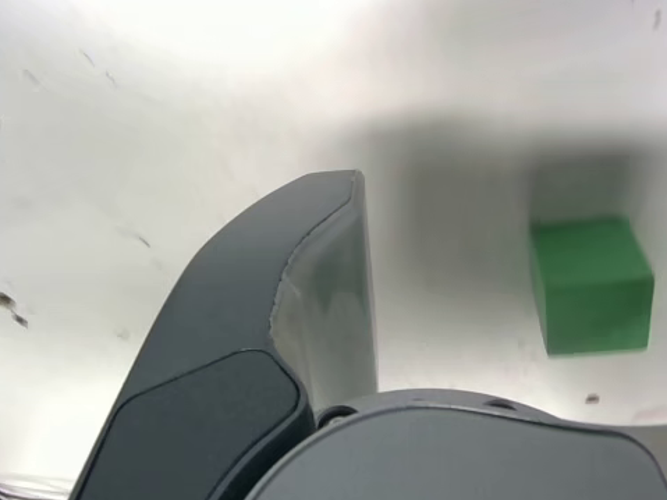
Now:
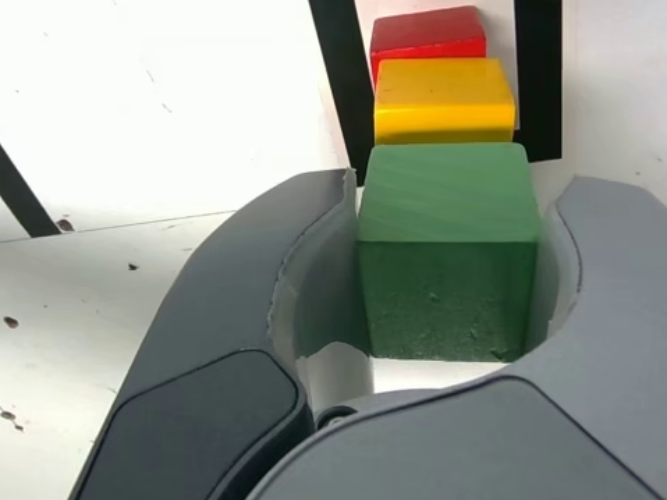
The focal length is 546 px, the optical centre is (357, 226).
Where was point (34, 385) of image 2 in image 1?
[31, 240]
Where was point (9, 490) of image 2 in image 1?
[20, 424]
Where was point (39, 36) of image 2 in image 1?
out of view
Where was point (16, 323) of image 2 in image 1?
out of view
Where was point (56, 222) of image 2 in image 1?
out of view
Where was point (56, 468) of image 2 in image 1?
[76, 386]
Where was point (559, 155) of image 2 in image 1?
out of view
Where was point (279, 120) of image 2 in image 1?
out of view
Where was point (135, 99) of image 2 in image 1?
out of view
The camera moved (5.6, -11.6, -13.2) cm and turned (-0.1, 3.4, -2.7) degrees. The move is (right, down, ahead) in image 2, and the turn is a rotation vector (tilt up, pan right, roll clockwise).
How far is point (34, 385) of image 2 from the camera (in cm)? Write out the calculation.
In image 1: (31, 240)
Lens distortion: small
Without the rotation = (31, 240) rotated by (0.1, -3.4, 2.7) degrees = (-15, 223)
Parallax in y = 223 - 385 = -162 px
Pixels from centre = 223 - 226 = -3 px
Depth = (focal length · move down - pixels from centre · move ahead) / parallax = (546 · (-11.6) - (-3) · (-13.2)) / (-162) = (-6333.6 - 39.6) / (-162) = -6373.2 / (-162) = 39.3 cm
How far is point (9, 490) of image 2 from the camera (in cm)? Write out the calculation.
In image 1: (20, 424)
Lens distortion: small
Without the rotation = (20, 424) rotated by (0.1, -3.4, 2.7) degrees = (-36, 413)
Parallax in y = 413 - 490 = -77 px
Pixels from centre = 413 - 226 = 187 px
Depth = (focal length · move down - pixels from centre · move ahead) / parallax = (546 · (-11.6) - 187 · (-13.2)) / (-77) = (-6333.6 - (-2468.4)) / (-77) = -3865.2 / (-77) = 50.2 cm
